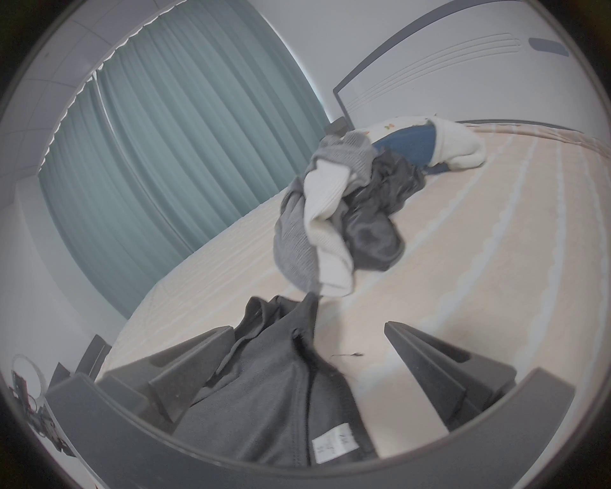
lens-to-point at (388, 181) distance (cm): 23.9
Euclidean distance the point at (386, 291) to the point at (179, 235) (cm): 170.3
Euclidean distance the point at (448, 265) to the point at (340, 276) (cm): 11.3
the point at (179, 235) depth estimate (cm): 130.9
the point at (340, 276) distance from lens (cm): 17.3
point-to-point distance the point at (388, 181)–the point at (214, 102) (cm): 154.0
the point at (312, 256) distance from viewpoint (cm): 18.8
the point at (214, 102) depth (from camera) (cm): 96.9
